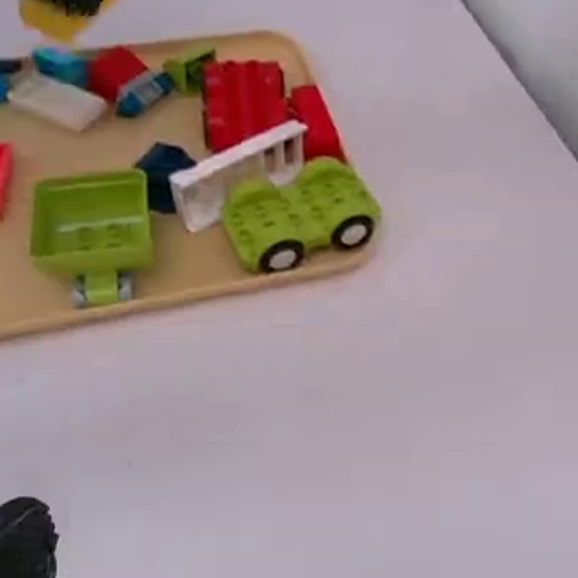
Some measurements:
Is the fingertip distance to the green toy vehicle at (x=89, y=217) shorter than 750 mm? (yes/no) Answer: yes
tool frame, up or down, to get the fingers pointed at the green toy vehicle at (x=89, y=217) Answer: down
